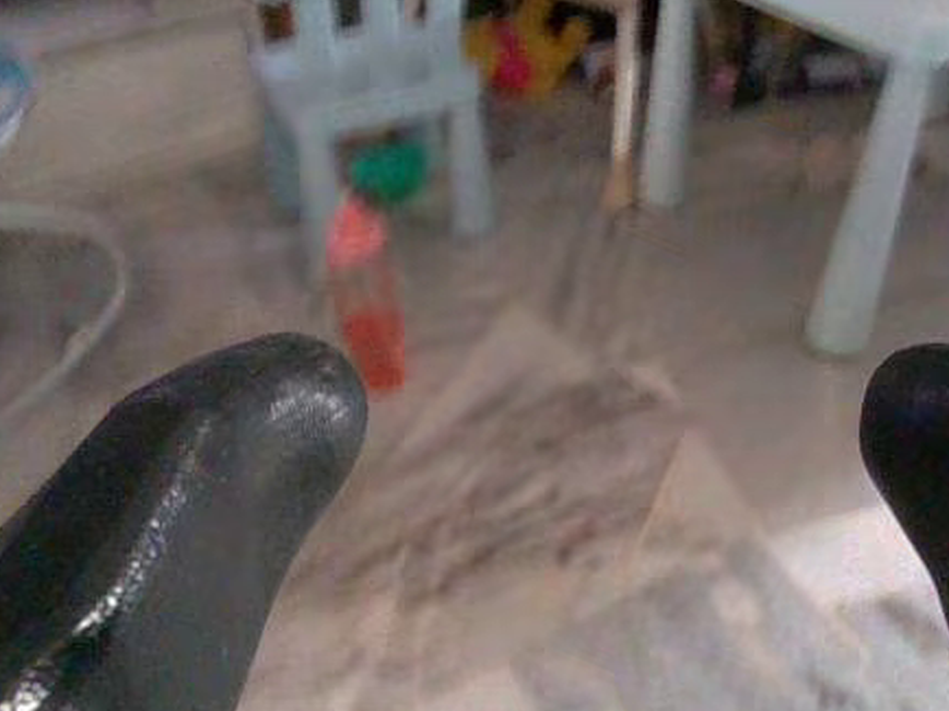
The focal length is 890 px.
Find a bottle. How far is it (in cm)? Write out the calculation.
Location: (361, 283)
Edges: (333, 300), (397, 288)
Size in pixels = sqrt((397 - 333)^2 + (300 - 288)^2) = 65 px
Actual size: about 8.2 cm
Depth = focal length * actual size / size in pixels = 890 * 8.2 / 65 = 112.3 cm
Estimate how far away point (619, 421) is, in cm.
114.6
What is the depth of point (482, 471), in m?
1.08
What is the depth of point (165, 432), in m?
0.07
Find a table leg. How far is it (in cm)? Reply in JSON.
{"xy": [847, 298], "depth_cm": 118.8}
